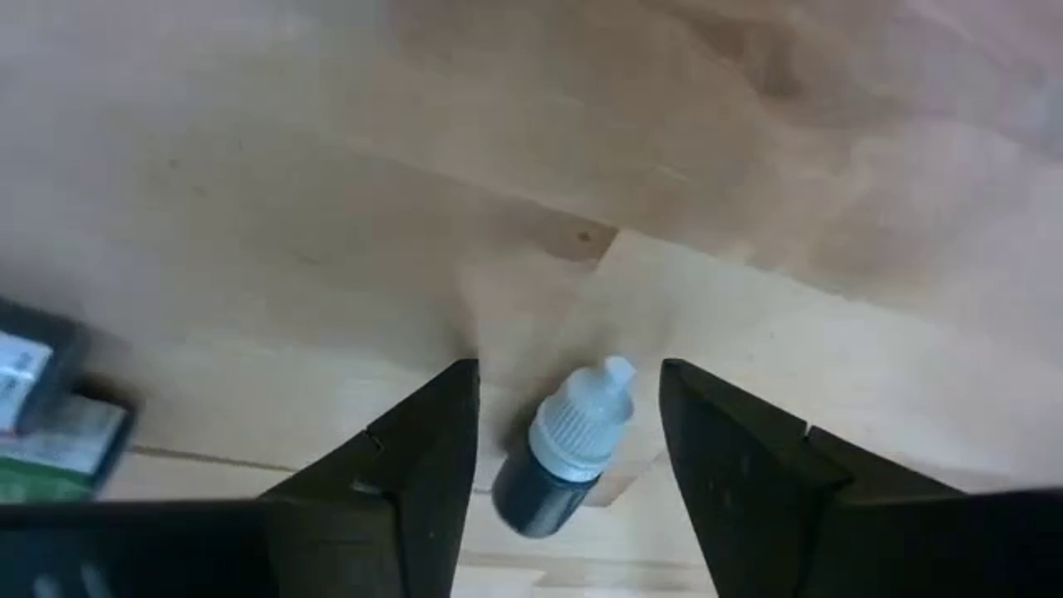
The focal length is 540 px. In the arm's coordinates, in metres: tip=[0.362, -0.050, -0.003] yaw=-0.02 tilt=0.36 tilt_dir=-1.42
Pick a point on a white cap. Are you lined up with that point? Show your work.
White cap: pixel (585, 414)
Where the gripper would land: (580, 389)
Gap right in the image ≈ 0.000 m
Gap up in the image ≈ -0.001 m
Image right, in the arm's axes = (cos(yaw), sin(yaw)) = (cos(-0.02), sin(-0.02)) = (1.000, -0.020)
Image up, in the arm's axes = (-sin(yaw), cos(yaw)) = (0.020, 1.000)
Move = gap right × image right + gap up × image up = 0.000 × (1.000, -0.020) + (-0.001) × (0.020, 1.000) = (0.000, -0.001) m
Target = tip + move = (0.362, -0.050) + (0.000, -0.001) = (0.362, -0.051) m
Length of the move = √(0.000² + (-0.001)²) = 0.001 m
Lined up (within 0.02 m)? 0.001 < 0.02, so yes
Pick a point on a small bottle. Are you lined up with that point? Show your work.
Small bottle: pixel (552, 472)
Where the gripper would land: (580, 389)
Gap right in the image ≈ -0.006 m
Gap up in the image ≈ -0.015 m
Image right, in the arm's axes = (cos(yaw), sin(yaw)) = (cos(-0.02), sin(-0.02)) = (1.000, -0.020)
Image up, in the arm's axes = (-sin(yaw), cos(yaw)) = (0.020, 1.000)
Move = gap right × image right + gap up × image up = -0.006 × (1.000, -0.020) + (-0.015) × (0.020, 1.000) = (-0.006, -0.015) m
Target = tip + move = (0.362, -0.050) + (-0.006, -0.015) = (0.356, -0.065) m
Length of the move = √((-0.006)² + (-0.015)²) = 0.016 m
Lined up (within 0.02 m)? 0.016 < 0.02, so yes
